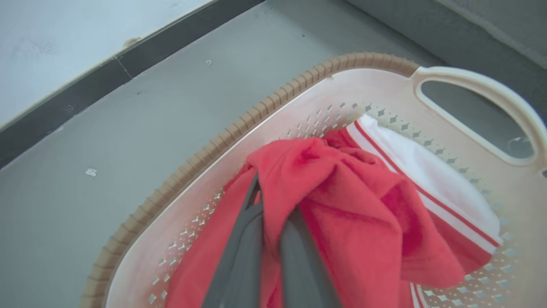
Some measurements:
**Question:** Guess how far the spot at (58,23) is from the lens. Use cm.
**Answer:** The depth is 22.9 cm.

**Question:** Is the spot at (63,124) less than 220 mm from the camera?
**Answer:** No

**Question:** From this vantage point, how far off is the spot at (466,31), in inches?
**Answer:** That's 10.1 in.

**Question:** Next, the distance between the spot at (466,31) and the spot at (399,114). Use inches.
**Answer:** It comes to 7.7 in.

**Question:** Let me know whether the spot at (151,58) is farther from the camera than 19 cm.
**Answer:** Yes

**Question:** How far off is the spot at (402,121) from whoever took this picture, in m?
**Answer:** About 0.188 m from the camera.

